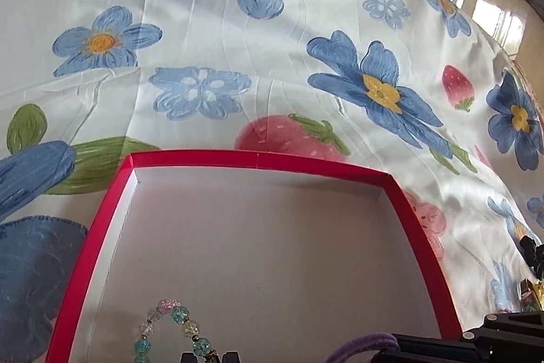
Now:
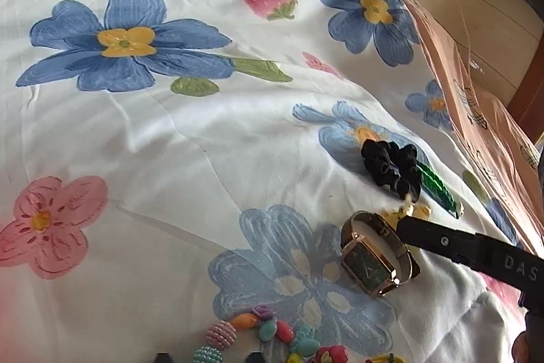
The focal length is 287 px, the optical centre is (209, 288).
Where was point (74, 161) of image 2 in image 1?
[413, 187]
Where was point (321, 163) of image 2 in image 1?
[512, 246]
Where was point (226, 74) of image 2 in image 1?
[449, 155]
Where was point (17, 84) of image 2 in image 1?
[309, 83]
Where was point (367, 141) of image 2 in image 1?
[525, 237]
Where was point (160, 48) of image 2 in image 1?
[403, 111]
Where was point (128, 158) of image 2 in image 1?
[444, 203]
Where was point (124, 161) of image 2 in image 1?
[443, 204]
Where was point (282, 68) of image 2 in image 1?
[469, 158]
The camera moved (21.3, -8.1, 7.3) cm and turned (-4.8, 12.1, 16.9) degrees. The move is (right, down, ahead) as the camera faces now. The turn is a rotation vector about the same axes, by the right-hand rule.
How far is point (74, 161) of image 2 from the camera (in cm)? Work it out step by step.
Match in image 1: (413, 187)
Lens distortion: too large to triangulate
Estimated depth ≈ 16.9 cm
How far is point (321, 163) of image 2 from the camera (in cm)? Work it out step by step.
Match in image 1: (512, 246)
Lens distortion: too large to triangulate
Estimated depth ≈ 18.9 cm
